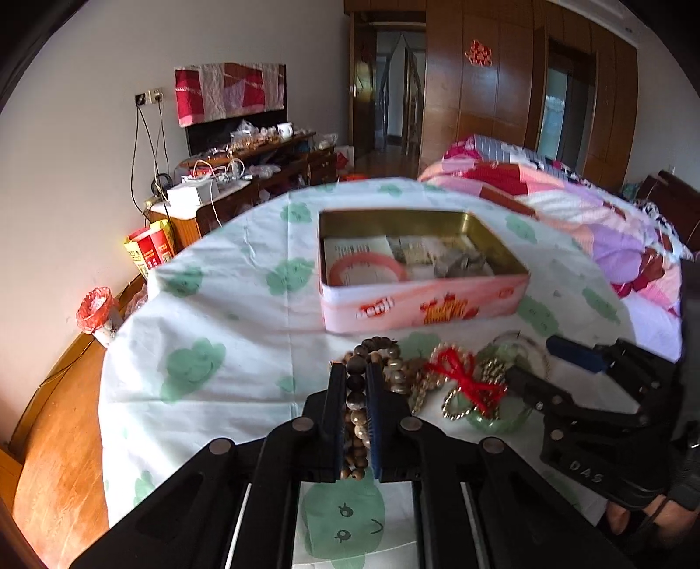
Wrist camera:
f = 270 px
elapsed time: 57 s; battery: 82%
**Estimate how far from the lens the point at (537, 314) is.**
About 23.2 centimetres from the camera.

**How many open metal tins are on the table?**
There is one open metal tin on the table.

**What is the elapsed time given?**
57 s

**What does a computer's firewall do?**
It monitors network traffic and blocks connections that its rules don't allow.

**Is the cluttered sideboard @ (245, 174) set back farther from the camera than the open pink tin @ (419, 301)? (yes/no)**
yes

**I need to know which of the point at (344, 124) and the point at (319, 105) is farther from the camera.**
The point at (344, 124), it's more distant.

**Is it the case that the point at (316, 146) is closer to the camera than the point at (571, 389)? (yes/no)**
no

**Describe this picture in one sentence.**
A black gripper holds a string of beads over a table covered with a patterned cloth, with an open tin and other jewellery on it, in a bedroom.

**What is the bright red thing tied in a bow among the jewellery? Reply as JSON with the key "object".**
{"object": "ribbon or cord"}

